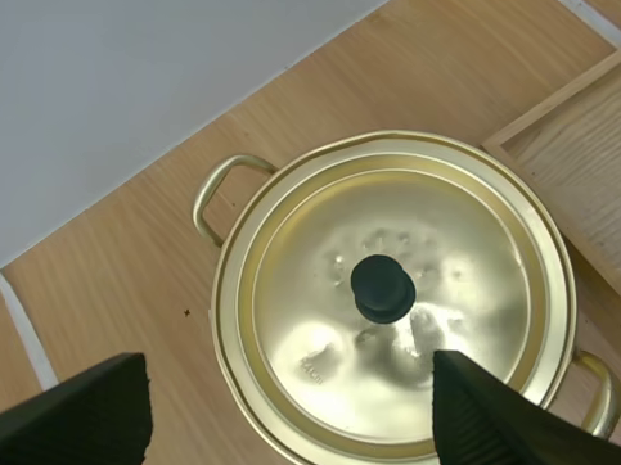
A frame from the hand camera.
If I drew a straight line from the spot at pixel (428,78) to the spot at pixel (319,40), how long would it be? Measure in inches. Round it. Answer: It's about 3 inches.
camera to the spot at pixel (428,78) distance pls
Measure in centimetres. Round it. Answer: 35 centimetres, roughly.
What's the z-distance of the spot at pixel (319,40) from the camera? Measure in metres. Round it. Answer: Close to 0.38 metres.
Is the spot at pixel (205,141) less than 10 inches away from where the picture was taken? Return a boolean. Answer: False
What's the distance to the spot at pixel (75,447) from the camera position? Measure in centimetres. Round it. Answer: It's about 9 centimetres away.
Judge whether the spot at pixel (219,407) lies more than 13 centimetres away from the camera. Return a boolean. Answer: True
